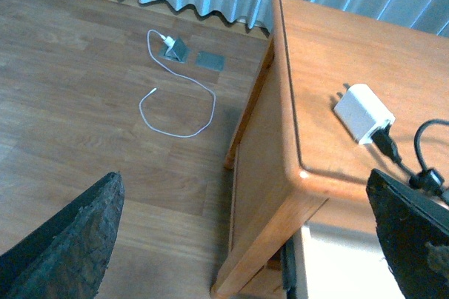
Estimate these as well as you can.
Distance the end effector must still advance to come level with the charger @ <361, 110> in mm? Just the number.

169

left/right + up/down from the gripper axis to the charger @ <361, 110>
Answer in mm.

right by 132, down by 57

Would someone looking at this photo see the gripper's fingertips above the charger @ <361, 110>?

no

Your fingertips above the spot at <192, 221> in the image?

yes

